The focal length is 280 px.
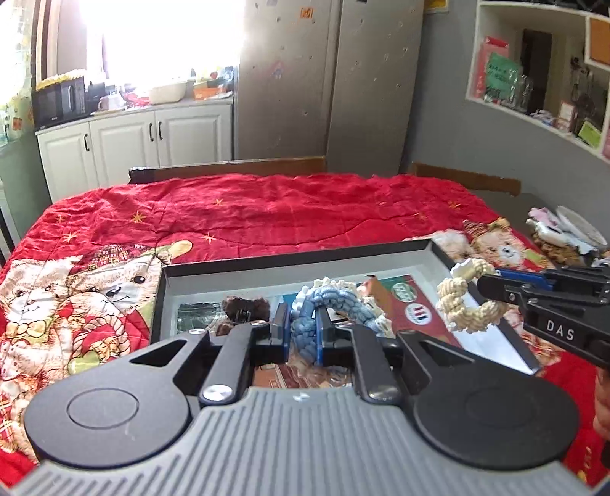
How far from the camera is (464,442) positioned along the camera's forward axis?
3.8 centimetres

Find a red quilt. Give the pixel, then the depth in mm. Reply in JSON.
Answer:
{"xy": [267, 210], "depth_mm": 422}

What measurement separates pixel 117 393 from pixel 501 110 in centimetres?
133.2

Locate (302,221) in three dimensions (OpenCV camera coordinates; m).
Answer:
(0.001, -0.032, 0.417)

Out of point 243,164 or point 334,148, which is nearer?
point 243,164

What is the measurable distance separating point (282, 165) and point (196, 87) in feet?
4.324

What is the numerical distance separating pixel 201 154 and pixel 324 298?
161.8 centimetres

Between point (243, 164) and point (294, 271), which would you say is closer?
point (294, 271)

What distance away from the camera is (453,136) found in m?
1.169

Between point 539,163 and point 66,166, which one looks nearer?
point 539,163

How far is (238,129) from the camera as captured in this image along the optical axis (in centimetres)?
120.5

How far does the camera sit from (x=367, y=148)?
140.8 cm

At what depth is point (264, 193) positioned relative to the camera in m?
0.473

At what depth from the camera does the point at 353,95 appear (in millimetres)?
1239

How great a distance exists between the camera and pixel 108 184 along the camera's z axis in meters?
1.459

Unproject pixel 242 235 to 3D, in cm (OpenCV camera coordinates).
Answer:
(-8.1, -1.0, 37.9)

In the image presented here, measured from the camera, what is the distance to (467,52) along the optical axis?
94.0 cm

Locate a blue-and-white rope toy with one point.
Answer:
(332, 301)

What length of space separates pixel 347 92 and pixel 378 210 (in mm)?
1010
